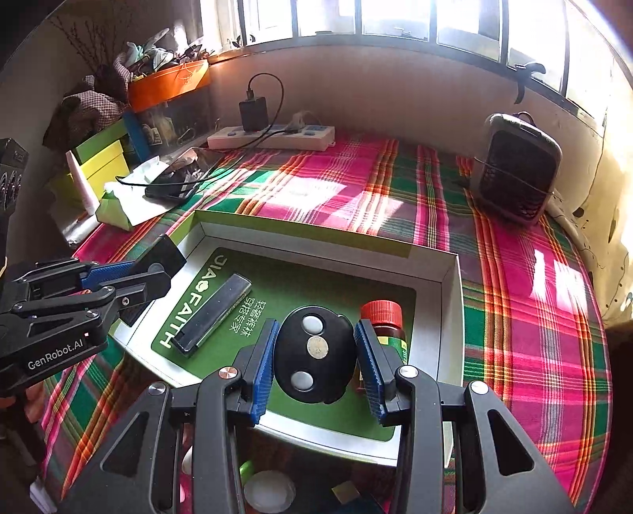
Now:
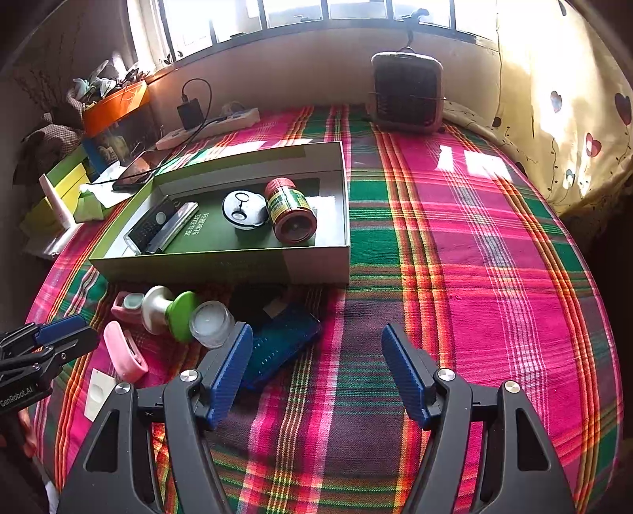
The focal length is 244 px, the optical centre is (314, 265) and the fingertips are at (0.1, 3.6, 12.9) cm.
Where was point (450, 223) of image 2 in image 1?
[529, 389]
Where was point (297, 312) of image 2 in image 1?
[367, 501]
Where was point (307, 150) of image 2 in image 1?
[412, 251]
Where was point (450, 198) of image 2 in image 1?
[536, 348]
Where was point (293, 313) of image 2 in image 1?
[363, 502]
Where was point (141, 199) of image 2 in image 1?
[176, 238]
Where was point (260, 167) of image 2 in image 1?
[344, 250]
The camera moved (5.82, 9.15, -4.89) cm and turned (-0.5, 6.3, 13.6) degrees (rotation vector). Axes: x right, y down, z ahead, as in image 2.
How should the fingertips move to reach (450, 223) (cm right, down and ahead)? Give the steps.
Same point in image 1: (529, 389)
Lens distortion: too large to triangulate
Depth ~ 18.4 cm
Right of the camera ~ 11.6 cm
Down from the camera ~ -3.5 cm
Offset = (right, down, depth) - fingertips = (11.6, -3.5, 18.4) - (0.1, 3.6, 12.9) = (11.5, -7.1, 5.5) cm
Between the fingers? no
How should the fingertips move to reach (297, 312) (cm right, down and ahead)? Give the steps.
Same point in image 1: (367, 501)
Lens distortion: too large to triangulate
Depth ~ 13.5 cm
Right of the camera = (x - centre x) * depth / focal length = (297 - 314) * 13.5 / 244 = -0.9 cm
Down from the camera = (y - centre y) * depth / focal length = (312 - 265) * 13.5 / 244 = 2.6 cm
Offset = (right, down, depth) - fingertips = (-0.9, 2.6, 13.5) - (0.1, 3.6, 12.9) = (-1.0, -1.0, 0.6) cm
Between the fingers? maybe
